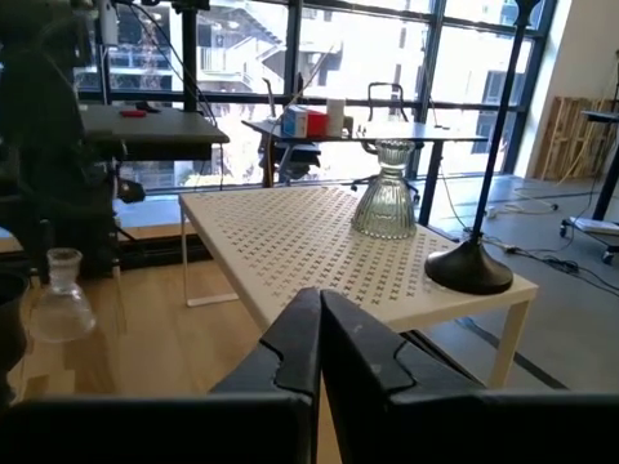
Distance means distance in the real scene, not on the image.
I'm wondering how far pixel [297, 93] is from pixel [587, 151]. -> Approximately 3.64 metres
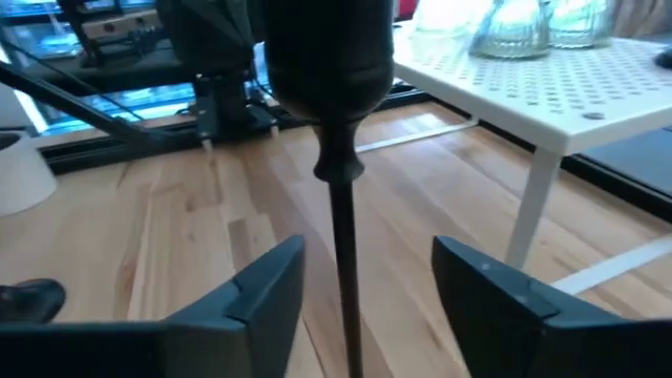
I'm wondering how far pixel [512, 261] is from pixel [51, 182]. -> Approximately 0.54 metres
